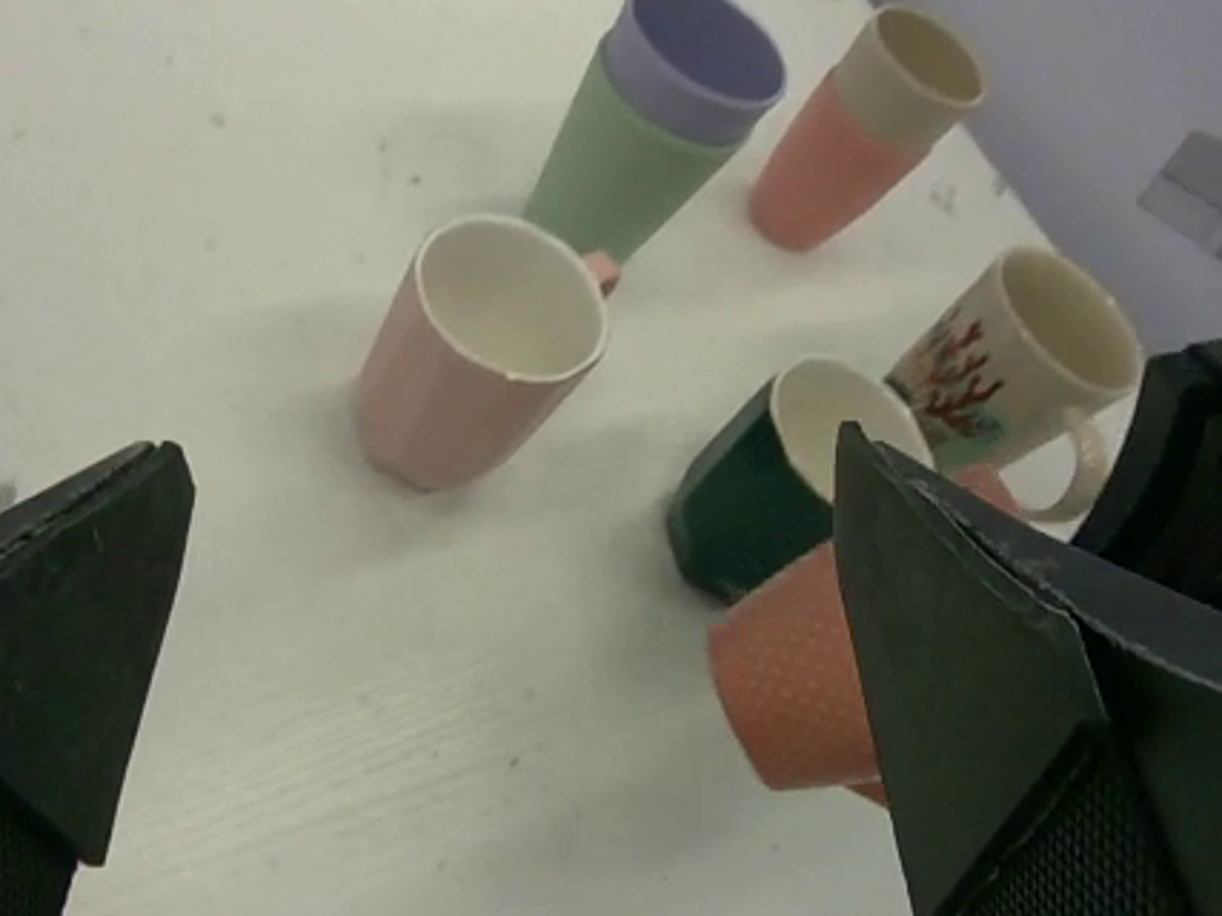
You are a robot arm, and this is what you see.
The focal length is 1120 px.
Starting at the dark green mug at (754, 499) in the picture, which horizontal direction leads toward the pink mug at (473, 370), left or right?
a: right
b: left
b
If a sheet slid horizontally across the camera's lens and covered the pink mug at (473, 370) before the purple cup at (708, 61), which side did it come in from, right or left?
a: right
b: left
b
